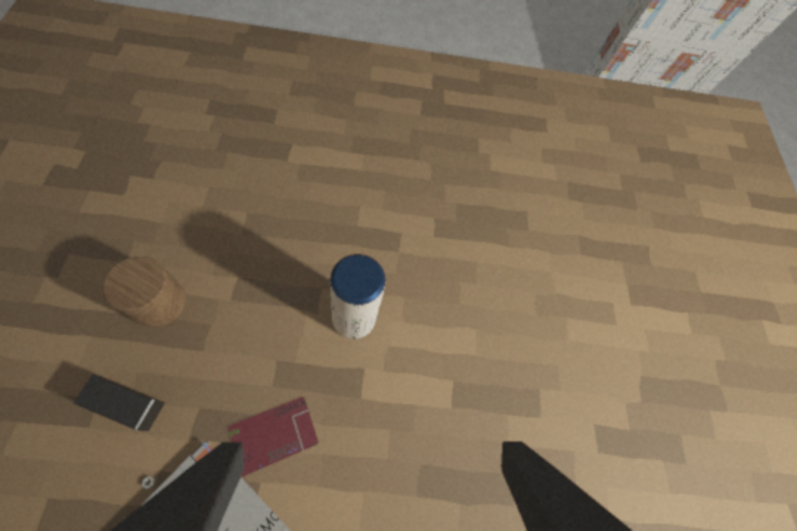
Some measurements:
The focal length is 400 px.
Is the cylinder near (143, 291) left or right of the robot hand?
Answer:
left
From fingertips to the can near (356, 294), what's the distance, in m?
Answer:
0.26
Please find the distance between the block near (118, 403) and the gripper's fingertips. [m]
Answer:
0.40
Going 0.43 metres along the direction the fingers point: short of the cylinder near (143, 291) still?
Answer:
Nope
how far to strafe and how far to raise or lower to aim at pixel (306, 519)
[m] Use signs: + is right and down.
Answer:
(-0.07, 0.25)
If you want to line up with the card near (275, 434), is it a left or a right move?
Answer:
left
